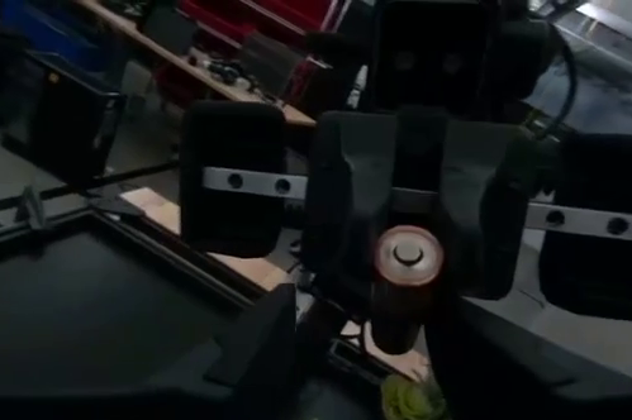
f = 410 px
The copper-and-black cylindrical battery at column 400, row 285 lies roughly 2.6 centimeters from the fingertips.
